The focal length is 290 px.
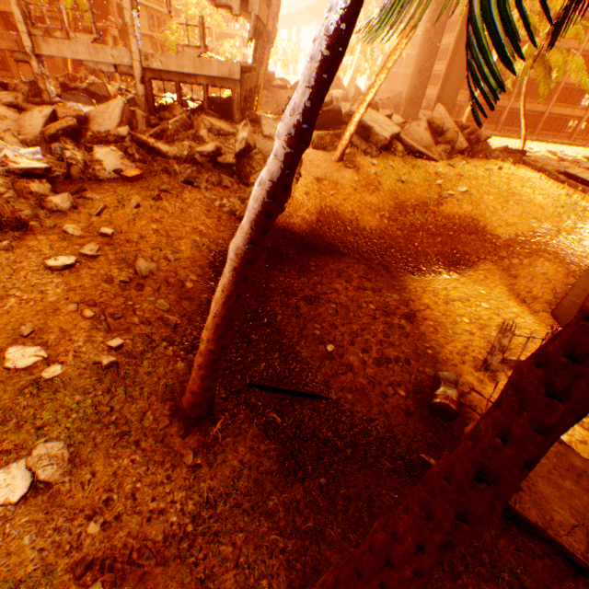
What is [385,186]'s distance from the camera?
13.8m

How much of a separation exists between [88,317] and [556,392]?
6.56m

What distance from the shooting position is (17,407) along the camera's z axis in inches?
159

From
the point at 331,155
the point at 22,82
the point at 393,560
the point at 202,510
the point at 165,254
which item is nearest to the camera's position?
the point at 393,560

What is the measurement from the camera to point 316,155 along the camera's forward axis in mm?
14000

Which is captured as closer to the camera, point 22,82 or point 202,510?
point 202,510

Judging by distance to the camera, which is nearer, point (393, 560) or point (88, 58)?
point (393, 560)

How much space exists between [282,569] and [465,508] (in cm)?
272

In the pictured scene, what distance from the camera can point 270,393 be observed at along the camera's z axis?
241 inches

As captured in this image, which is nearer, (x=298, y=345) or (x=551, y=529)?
(x=551, y=529)

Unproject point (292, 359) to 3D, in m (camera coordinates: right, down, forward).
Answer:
(-0.06, 1.57, 7.12)

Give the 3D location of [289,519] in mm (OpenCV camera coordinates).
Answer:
(-68, 3040, 3979)

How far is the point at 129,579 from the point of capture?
3.03 m

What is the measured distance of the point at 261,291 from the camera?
882 cm

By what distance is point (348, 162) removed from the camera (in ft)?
46.2

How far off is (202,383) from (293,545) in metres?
2.37

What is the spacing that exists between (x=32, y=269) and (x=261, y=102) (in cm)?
2443

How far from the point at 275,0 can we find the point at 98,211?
22436mm

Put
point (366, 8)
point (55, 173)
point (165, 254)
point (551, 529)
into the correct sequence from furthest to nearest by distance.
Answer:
point (366, 8)
point (55, 173)
point (165, 254)
point (551, 529)

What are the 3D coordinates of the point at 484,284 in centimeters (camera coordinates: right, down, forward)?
(771, -39, 1195)

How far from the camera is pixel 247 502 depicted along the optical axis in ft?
12.9

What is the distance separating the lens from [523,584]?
3836 millimetres

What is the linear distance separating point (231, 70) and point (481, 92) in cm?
1678
